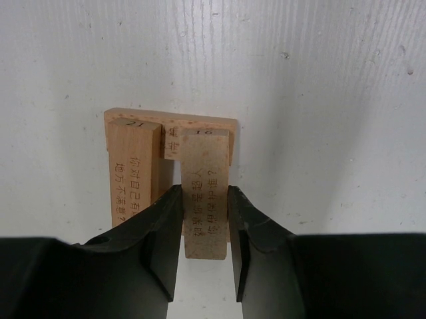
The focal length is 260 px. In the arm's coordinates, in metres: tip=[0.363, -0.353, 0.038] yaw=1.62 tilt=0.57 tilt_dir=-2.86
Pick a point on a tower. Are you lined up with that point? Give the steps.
Tower: at (170, 124)
Spot straight below the gripper: (204, 191)
Error right in the image ≈ -0.019 m
Error up in the image ≈ 0.038 m
Image right, in the arm's axes = (cos(yaw), sin(yaw)) = (cos(1.62), sin(1.62)) = (-0.049, 0.999)
Image up, in the arm's axes = (-sin(yaw), cos(yaw)) = (-0.999, -0.049)
Move = error right · image right + error up · image up = -0.019 · (-0.049, 0.999) + 0.038 · (-0.999, -0.049) = (-0.037, -0.021) m
Target = tip + move = (0.363, -0.353) + (-0.037, -0.021) = (0.326, -0.374) m
Length of the move = √((-0.037)² + (-0.021)²) = 0.043 m
Lined up (within 0.02 m)? 0.043 ≥ 0.02, so no
